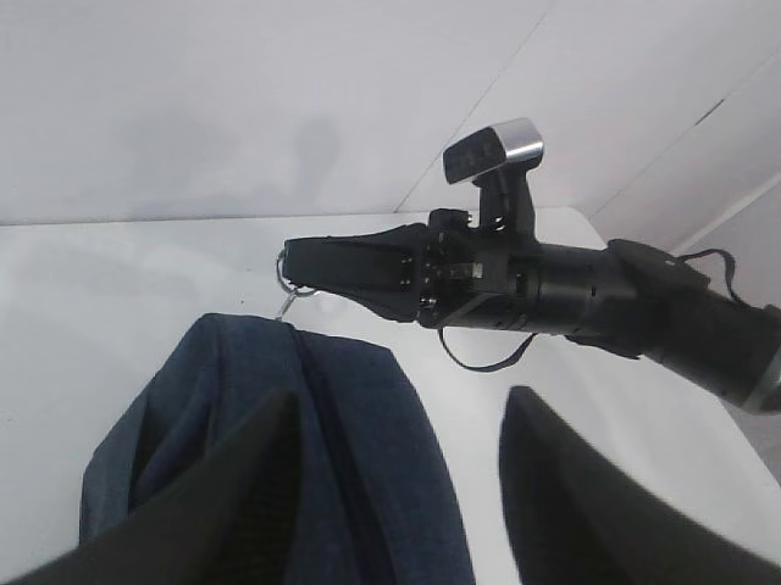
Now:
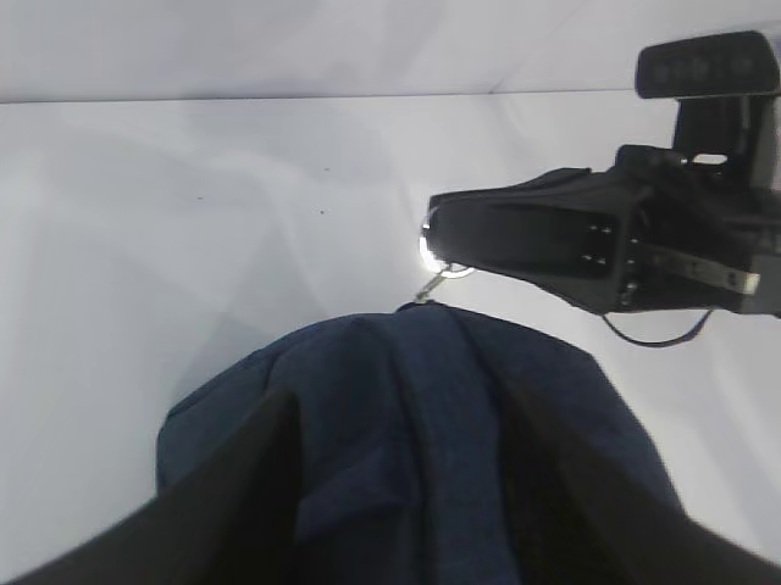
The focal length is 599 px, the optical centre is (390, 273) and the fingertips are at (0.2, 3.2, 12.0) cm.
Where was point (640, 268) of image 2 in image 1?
[433, 284]
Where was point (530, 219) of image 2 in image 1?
[358, 254]
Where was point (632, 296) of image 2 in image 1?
[434, 308]
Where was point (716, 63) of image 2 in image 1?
[478, 152]
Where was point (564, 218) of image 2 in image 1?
[385, 255]
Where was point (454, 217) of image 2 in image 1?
[301, 253]
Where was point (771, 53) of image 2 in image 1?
[498, 138]
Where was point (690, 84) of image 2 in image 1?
[470, 168]
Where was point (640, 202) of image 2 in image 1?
[434, 239]
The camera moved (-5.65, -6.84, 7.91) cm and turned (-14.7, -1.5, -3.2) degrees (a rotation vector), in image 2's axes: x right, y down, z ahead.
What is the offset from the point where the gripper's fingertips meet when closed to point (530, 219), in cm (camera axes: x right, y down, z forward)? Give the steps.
Match in image 1: (358, 254)
Lens distortion: small
Without the rotation = (358, 254) rotated by (14.7, 1.5, 3.2) degrees = (378, 94)
Disparity in x = 378 − 530 = -152 px
Pixels from centre = 378 − 390 = -12 px
Depth = (focal length × move right − pixels from centre × move ahead) ÷ disparity = (599 × (-5.65) − (-12) × 7.91) ÷ (-152) = (-3384.35 − (-94.92)) ÷ (-152) = -3289.43 ÷ (-152) = 21.6 cm
Right of the camera = (x − centre x) × depth ÷ focal length = (530 − 390) × 21.6 ÷ 599 = 5.0 cm
Down from the camera = (y − centre y) × depth ÷ focal length = (219 − 273) × 21.6 ÷ 599 = -1.9 cm
From the fingertips = (right, down, depth) − fingertips = (5.0, -1.9, 21.6) − (0.2, 3.2, 12.0) = (4.8, -5.1, 9.6) cm
Is that point where the fingertips would close? no
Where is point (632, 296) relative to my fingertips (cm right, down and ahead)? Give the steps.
Match in image 1: (434, 308)
Lens distortion: small
Without the rotation = (434, 308) rotated by (14.7, 1.5, 3.2) degrees = (453, 156)
Disparity in x = 453 − 632 = -179 px
Pixels from centre = 453 − 390 = 63 px
Depth = (focal length × move right − pixels from centre × move ahead) ÷ disparity = (599 × (-5.65) − 63 × 7.91) ÷ (-179) = (-3384.35 − 498.33) ÷ (-179) = -3882.68 ÷ (-179) = 21.7 cm
Right of the camera = (x − centre x) × depth ÷ focal length = (632 − 390) × 21.7 ÷ 599 = 8.8 cm
Down from the camera = (y − centre y) × depth ÷ focal length = (296 − 273) × 21.7 ÷ 599 = 0.8 cm
From the fingertips = (right, down, depth) − fingertips = (8.8, 0.8, 21.7) − (0.2, 3.2, 12.0) = (8.6, -2.4, 9.7) cm
Is that point where the fingertips would close? no
